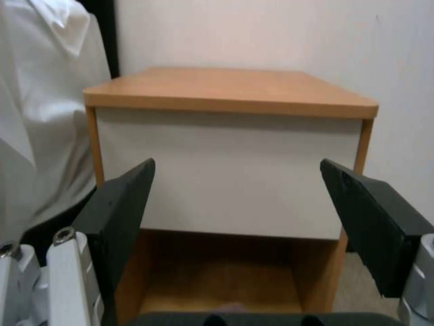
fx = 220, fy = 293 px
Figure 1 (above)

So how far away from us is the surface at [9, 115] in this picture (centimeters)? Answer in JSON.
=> {"value_cm": 26.0}
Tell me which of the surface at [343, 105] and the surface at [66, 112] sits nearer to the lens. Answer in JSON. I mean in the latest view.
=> {"value": "surface at [343, 105]"}
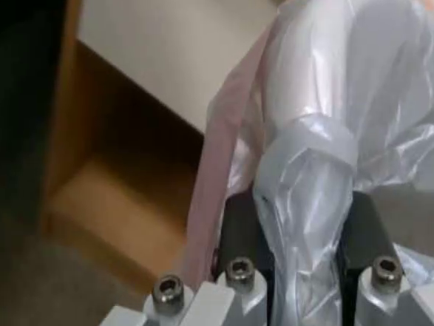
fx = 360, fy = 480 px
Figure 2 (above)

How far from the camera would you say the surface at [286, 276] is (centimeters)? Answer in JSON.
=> {"value_cm": 9.8}
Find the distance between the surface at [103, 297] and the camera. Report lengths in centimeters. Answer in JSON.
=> {"value_cm": 54.9}
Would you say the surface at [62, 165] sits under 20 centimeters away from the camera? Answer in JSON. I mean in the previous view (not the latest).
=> {"value": false}
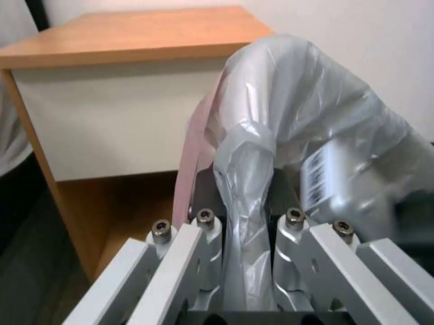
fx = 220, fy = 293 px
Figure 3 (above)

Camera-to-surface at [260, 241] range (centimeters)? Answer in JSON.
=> {"value_cm": 9.7}
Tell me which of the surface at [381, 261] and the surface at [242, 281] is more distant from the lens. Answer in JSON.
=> {"value": "surface at [242, 281]"}
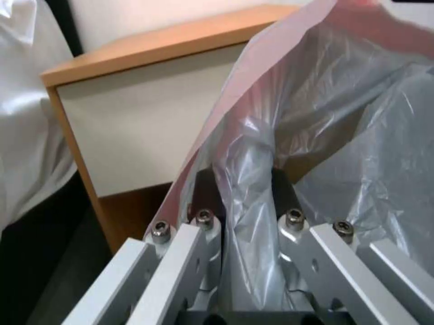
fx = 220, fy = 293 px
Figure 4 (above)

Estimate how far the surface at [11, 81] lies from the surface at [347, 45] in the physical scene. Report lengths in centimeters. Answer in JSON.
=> {"value_cm": 44.4}
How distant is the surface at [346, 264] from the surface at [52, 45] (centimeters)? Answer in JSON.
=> {"value_cm": 57.2}
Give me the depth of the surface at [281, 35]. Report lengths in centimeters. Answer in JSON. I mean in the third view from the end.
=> {"value_cm": 11.9}
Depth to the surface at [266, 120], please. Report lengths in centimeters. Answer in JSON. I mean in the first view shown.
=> {"value_cm": 29.0}
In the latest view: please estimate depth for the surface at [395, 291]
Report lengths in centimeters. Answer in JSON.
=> {"value_cm": 6.9}
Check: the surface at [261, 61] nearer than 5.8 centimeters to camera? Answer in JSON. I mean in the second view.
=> {"value": false}
